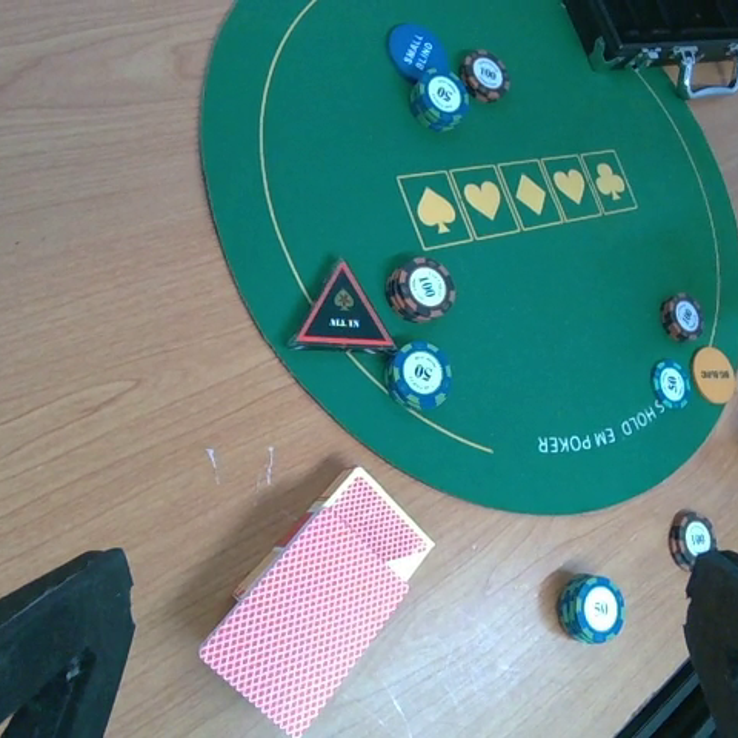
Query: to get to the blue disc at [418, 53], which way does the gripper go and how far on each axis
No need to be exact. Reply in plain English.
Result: Shift 0 inches to the right, 4 inches up and 17 inches forward.
